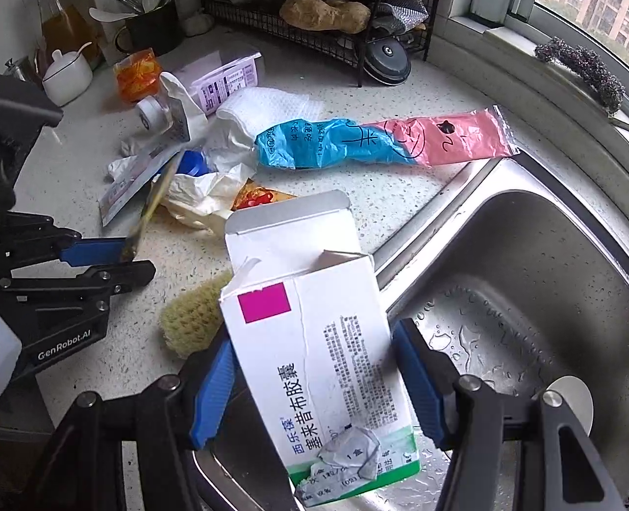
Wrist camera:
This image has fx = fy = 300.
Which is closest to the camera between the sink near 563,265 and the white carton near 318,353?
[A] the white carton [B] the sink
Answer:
[A]
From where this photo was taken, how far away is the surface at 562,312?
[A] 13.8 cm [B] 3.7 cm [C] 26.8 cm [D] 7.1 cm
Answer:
[C]
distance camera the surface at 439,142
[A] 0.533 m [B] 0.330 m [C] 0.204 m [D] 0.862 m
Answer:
[C]
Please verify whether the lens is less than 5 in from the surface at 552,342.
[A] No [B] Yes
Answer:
[A]
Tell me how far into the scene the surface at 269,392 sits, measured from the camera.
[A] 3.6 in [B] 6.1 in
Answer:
[A]
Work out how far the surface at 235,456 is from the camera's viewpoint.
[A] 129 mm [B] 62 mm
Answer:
[A]
